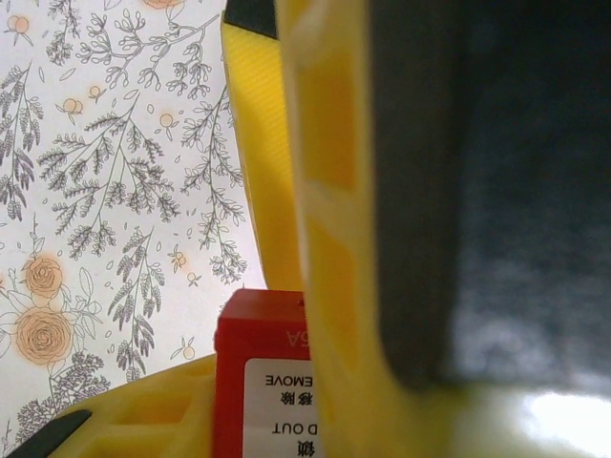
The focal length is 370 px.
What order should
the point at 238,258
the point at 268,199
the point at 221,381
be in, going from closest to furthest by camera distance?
the point at 221,381 → the point at 268,199 → the point at 238,258

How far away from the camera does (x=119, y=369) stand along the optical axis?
10.05 inches

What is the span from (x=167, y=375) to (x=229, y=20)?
0.245ft

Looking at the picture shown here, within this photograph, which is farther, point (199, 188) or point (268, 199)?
point (199, 188)

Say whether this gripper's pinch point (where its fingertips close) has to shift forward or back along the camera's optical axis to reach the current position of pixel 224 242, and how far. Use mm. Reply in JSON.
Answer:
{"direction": "forward", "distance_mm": 159}

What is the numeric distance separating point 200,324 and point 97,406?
0.19 meters

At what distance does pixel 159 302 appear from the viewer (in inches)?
10.01

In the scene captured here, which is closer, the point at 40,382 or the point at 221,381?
the point at 221,381

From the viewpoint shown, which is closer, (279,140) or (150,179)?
(279,140)

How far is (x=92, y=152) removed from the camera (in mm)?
256

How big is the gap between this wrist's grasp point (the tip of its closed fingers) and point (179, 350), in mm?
190

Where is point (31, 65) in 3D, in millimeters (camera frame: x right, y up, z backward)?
(-194, 115, -257)

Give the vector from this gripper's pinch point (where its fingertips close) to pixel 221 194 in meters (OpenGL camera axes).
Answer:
(-0.061, 0.058, -0.159)

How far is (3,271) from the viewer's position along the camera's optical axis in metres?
0.26

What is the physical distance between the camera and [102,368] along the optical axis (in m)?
0.26

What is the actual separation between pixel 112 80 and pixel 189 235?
120 millimetres

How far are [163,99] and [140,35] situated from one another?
0.05 meters

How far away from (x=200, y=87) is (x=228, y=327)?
0.758 ft

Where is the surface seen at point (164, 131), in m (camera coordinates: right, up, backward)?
(-0.099, 0.068, -0.254)

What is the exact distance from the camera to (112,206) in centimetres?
25.5

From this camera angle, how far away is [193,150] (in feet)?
0.83

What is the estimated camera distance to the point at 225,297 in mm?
253

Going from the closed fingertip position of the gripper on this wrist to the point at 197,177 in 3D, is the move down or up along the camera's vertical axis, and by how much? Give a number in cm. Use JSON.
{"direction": "up", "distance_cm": 7.0}

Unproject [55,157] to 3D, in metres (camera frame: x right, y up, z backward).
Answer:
(-0.176, 0.050, -0.257)

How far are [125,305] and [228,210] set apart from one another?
0.10m

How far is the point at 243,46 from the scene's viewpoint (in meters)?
0.08

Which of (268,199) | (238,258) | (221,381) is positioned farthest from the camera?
(238,258)
